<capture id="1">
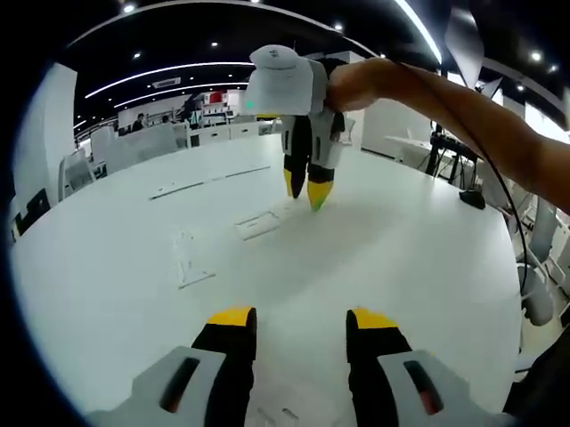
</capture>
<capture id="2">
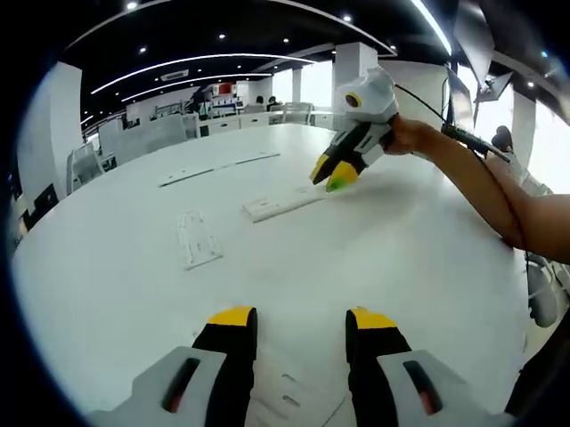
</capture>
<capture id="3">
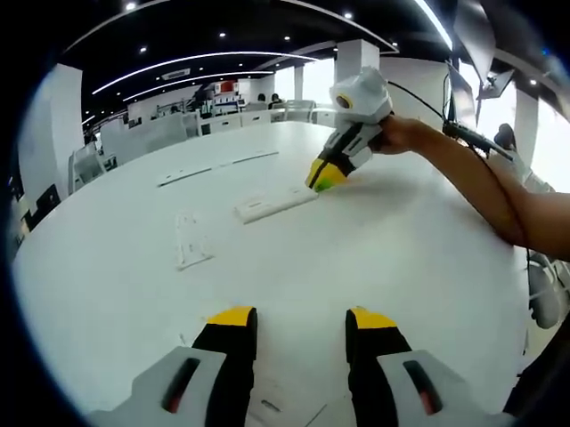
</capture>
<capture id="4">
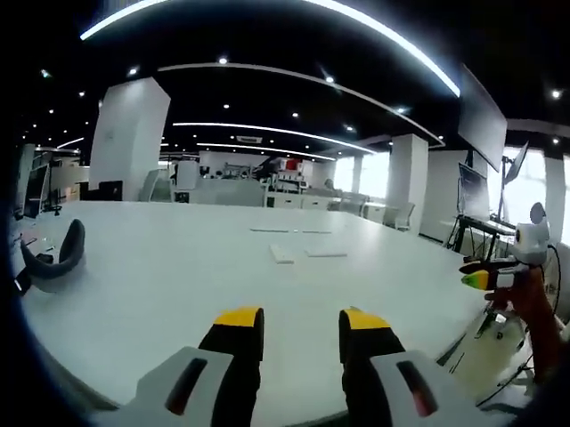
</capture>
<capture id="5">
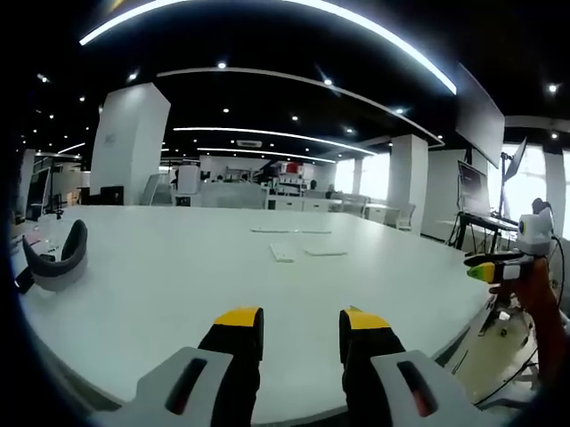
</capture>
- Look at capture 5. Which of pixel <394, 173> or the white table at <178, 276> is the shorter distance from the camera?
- the white table at <178, 276>
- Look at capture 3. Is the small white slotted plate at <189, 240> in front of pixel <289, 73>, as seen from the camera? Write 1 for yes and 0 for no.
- 1
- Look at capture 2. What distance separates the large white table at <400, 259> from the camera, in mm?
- 163 mm
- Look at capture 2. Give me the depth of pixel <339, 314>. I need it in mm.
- 121 mm
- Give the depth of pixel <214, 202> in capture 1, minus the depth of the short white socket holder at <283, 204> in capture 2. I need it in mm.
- 39 mm
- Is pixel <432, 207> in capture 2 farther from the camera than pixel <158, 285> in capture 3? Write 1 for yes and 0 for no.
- 1
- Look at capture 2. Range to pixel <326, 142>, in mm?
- 574 mm
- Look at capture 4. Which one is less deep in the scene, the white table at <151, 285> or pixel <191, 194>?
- the white table at <151, 285>
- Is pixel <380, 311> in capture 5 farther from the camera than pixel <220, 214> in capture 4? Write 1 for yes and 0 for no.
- 0
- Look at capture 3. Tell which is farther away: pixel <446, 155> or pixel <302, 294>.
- pixel <446, 155>
